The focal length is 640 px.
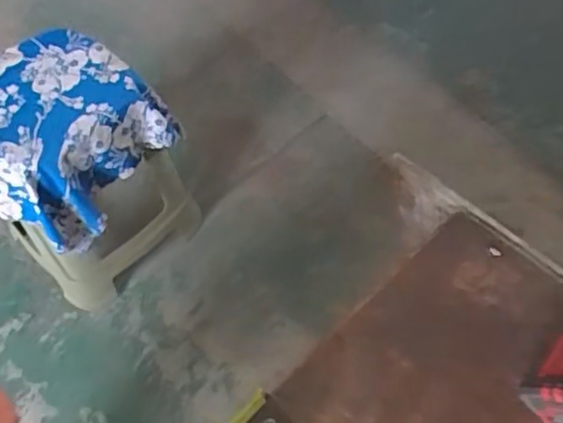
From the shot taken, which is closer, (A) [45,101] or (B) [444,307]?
(B) [444,307]

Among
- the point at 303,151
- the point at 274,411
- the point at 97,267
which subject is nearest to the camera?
the point at 274,411

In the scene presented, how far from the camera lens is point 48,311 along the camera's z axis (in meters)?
1.436

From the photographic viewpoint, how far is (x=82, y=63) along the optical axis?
47.54 inches

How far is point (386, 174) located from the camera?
5.269ft

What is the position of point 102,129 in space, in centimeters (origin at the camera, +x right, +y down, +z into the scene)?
(-32.6, -14.9, 113.6)

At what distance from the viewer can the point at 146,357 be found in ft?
4.485

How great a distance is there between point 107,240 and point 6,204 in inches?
12.70

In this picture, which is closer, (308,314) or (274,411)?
(274,411)

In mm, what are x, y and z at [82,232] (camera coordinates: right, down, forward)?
(-396, 42, 1246)

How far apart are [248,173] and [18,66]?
2.051 feet

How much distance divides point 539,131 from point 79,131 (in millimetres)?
1211

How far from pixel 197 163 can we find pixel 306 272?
394 mm

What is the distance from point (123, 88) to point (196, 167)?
44.9 cm

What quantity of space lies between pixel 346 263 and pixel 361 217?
0.463 feet

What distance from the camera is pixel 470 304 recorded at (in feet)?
2.038

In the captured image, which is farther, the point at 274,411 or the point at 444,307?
the point at 444,307

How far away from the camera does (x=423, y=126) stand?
1706 mm

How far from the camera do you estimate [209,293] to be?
1437 millimetres

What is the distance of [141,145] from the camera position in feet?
4.022

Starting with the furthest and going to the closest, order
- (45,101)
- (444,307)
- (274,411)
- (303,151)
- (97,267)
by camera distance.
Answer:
(303,151)
(97,267)
(45,101)
(444,307)
(274,411)

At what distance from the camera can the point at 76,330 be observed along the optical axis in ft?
4.625

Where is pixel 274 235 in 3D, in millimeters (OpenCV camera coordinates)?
(-19, 60, 1562)
